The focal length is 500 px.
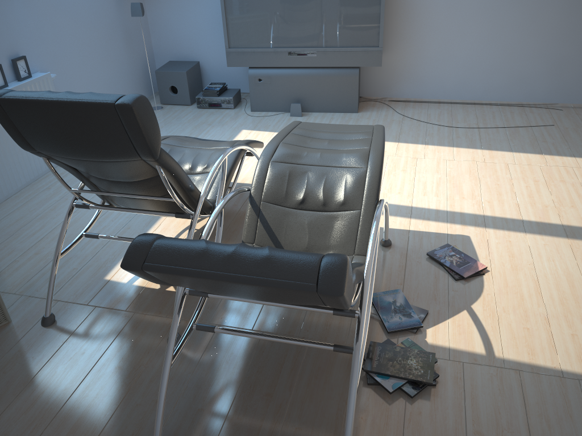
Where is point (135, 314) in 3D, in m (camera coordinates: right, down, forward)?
(-0.86, 0.54, 2.80)

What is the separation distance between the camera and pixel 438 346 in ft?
8.20

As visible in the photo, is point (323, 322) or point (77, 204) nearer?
point (323, 322)

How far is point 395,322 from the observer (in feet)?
8.60

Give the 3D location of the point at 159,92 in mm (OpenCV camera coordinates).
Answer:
(-1579, -1510, 6047)

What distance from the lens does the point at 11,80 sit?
419 cm

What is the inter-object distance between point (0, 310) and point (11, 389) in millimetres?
542

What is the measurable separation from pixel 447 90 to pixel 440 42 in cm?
54

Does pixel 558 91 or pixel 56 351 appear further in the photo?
pixel 558 91

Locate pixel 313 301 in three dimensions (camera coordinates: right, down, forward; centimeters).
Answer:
(7, 27, 165)

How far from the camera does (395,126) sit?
5140 millimetres

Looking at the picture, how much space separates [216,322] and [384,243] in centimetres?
121

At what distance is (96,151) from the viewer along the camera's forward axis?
2314 millimetres

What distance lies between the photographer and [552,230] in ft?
11.0

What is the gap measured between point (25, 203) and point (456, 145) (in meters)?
3.75

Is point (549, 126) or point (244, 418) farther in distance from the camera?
point (549, 126)

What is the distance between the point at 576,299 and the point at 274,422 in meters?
1.79

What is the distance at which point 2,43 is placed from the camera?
4072 millimetres

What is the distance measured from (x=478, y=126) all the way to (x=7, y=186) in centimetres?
433

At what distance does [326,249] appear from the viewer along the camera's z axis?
8.66ft

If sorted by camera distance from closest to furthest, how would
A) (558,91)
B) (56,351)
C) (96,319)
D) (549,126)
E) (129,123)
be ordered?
1. (129,123)
2. (56,351)
3. (96,319)
4. (549,126)
5. (558,91)

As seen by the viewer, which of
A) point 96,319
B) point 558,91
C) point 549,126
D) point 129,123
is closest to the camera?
point 129,123

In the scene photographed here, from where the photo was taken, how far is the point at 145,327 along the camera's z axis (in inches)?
107
